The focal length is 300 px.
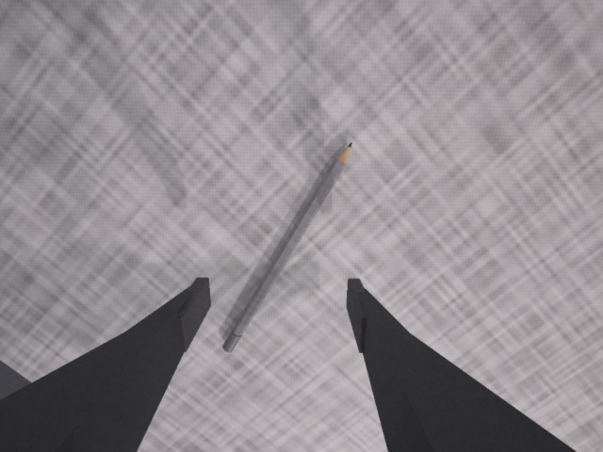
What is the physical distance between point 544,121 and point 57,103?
257 mm

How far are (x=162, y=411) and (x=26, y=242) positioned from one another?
0.139m

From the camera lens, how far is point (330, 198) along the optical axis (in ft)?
0.550

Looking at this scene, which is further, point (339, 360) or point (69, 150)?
point (339, 360)

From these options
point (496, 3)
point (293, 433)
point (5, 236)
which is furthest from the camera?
point (293, 433)

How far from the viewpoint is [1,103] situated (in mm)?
157

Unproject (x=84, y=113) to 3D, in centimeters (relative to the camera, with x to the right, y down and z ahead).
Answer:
(-11.6, -6.0, 15.8)

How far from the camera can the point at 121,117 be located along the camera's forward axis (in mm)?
158

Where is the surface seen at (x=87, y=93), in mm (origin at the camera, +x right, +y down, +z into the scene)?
(-112, -69, 155)

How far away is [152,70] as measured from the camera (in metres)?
0.152

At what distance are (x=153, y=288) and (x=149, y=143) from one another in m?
0.086

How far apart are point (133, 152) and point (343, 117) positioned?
0.116m

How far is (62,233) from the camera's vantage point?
174 mm

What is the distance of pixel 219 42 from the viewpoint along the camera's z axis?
149 millimetres

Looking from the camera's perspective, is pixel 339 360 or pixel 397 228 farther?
pixel 339 360

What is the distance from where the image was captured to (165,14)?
14.6cm

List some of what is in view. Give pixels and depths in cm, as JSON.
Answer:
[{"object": "pencil", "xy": [287, 248], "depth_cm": 16.8}]

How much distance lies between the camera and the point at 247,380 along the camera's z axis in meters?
0.198
